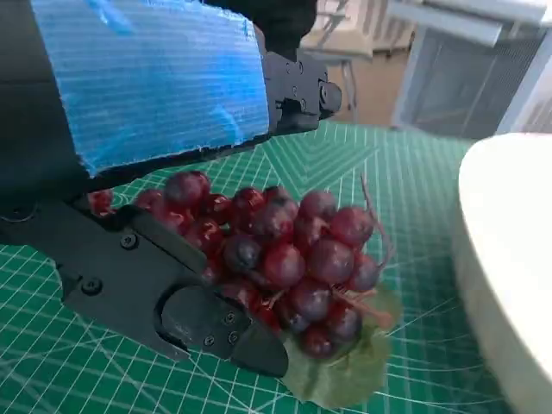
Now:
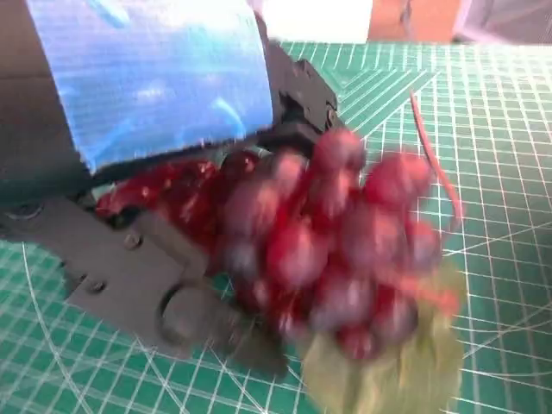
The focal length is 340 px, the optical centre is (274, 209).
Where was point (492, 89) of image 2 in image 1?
[415, 165]
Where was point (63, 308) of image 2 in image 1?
hidden
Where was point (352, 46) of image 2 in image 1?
hidden
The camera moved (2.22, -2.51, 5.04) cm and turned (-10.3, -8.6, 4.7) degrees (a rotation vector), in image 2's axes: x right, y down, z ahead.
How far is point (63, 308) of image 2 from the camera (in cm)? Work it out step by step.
Match in image 1: hidden, so can't triangulate
Depth ≈ 14.5 cm
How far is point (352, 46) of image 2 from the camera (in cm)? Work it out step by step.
Match in image 1: hidden, so can't triangulate
Depth ≈ 26.8 cm
